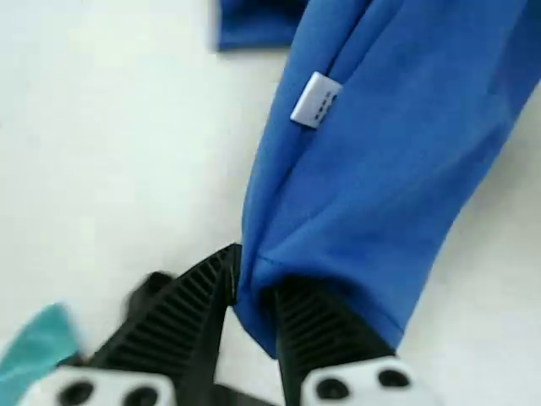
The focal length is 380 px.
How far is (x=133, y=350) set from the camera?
3.33 inches

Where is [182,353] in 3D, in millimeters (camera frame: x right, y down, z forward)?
(-19, 33, 85)

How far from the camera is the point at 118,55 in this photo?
0.287 metres

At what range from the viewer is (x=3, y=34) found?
0.335 meters

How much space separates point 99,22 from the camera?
29.4 cm

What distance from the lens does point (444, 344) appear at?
20.6cm

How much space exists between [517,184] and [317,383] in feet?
0.561

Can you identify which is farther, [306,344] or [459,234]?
[459,234]

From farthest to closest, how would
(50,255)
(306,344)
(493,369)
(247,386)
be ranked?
1. (50,255)
2. (247,386)
3. (493,369)
4. (306,344)

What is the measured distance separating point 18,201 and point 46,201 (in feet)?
0.111

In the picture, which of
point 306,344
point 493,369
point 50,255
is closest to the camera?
point 306,344

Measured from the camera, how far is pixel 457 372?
204 millimetres

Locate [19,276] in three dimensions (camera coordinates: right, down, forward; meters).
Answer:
(-0.213, 0.062, 0.326)

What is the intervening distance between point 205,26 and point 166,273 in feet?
0.560

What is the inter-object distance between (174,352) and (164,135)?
210mm

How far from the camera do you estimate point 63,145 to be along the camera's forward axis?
12.06 inches

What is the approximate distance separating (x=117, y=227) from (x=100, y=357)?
0.220 meters

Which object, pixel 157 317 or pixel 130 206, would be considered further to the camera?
pixel 130 206

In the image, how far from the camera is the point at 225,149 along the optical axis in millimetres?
253

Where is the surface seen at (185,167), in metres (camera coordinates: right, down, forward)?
(-0.058, -0.025, 0.264)

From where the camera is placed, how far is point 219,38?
0.810 ft

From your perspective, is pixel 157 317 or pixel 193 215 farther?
pixel 193 215

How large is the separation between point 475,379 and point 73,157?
310mm
